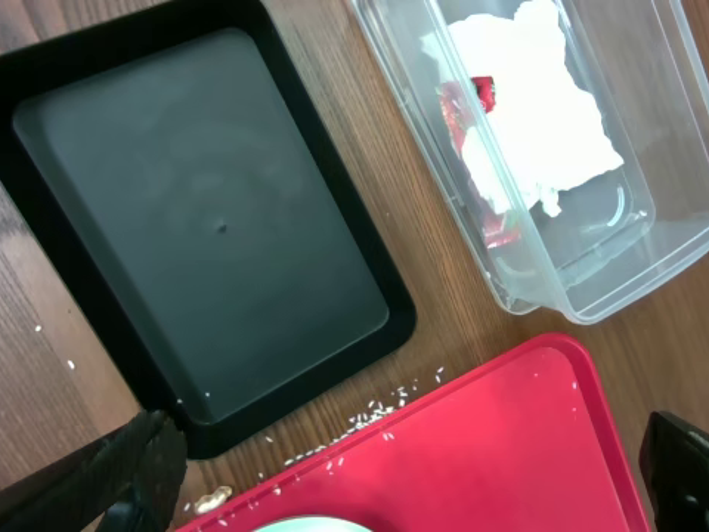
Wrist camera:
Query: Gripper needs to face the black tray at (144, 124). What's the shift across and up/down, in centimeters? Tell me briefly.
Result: The move is 18.5 cm to the left and 1.6 cm up.
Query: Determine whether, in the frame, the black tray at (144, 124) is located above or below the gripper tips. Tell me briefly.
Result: In the frame, the black tray at (144, 124) is above the gripper tips.
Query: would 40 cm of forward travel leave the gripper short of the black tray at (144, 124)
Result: nope
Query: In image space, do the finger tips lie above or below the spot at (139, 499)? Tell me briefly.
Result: In the picture, the finger tips are above the spot at (139, 499).
